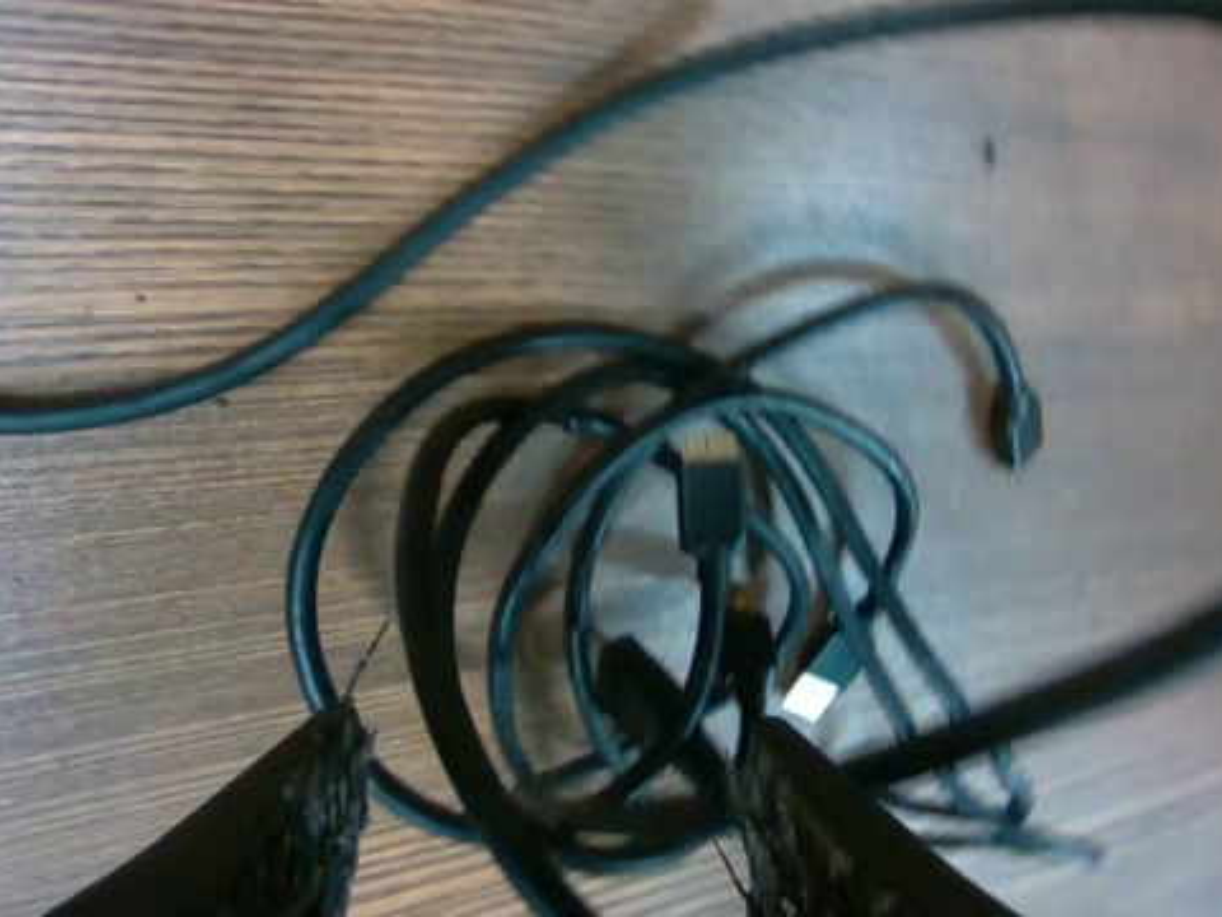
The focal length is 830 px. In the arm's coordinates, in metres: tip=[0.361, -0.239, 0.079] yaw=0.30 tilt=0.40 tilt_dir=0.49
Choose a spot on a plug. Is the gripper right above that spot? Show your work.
Plug: at (1017, 411)
Going straight down, the gripper lands at: (393, 471)
Gap right in the image ≈ 0.178 m
Gap up in the image ≈ -0.006 m (as if seen from straight overhead; perspective puts the point's pixel above the landing spot)
Image right, in the arm's axes = (cos(yaw), sin(yaw)) = (cos(0.30), sin(0.30)) = (0.955, 0.296)
Image up, in the arm's axes = (-sin(yaw), cos(yaw)) = (-0.296, 0.955)
Move = gap right × image right + gap up × image up = 0.178 × (0.955, 0.296) + (-0.006) × (-0.296, 0.955) = (0.172, 0.047) m
Goal = tip + move = (0.361, -0.239) + (0.172, 0.047) = (0.533, -0.192) m
Distance to move = √(0.172² + 0.047²) = 0.178 m
Lined up (within 0.02 m)? 0.178 ≥ 0.02, so no
